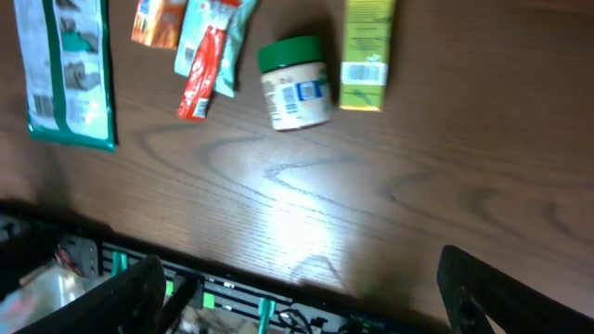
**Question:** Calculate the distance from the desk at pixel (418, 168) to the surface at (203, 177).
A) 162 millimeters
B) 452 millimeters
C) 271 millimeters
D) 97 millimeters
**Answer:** C

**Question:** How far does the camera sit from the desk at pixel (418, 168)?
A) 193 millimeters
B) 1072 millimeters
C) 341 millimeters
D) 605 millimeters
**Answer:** C

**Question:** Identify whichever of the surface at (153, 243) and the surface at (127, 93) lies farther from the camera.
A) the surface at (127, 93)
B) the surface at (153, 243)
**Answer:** B

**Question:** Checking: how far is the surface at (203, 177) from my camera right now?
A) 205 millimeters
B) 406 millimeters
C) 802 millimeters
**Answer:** B

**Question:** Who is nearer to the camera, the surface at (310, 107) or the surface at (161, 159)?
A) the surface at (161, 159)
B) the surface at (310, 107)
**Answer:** B

